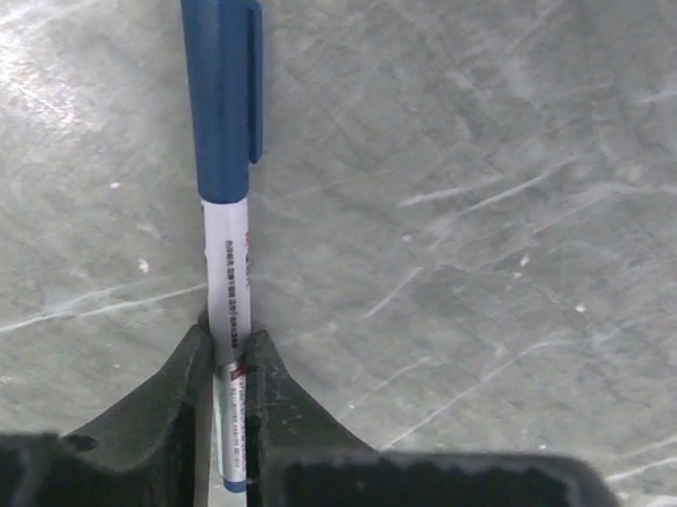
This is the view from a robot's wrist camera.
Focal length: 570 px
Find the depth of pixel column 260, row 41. Depth: 10.9 centimeters.
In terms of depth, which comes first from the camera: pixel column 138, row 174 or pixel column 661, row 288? Pixel column 138, row 174 is the nearer one.
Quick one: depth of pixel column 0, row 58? 10.3 centimeters.
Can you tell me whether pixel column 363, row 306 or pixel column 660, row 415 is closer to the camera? Should be pixel column 363, row 306.
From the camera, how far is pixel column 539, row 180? Roughly 14.2 centimeters from the viewpoint.
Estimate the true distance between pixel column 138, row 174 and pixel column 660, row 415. About 18.3 centimeters apart.
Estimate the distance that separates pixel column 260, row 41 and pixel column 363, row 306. roughly 7.3 centimeters
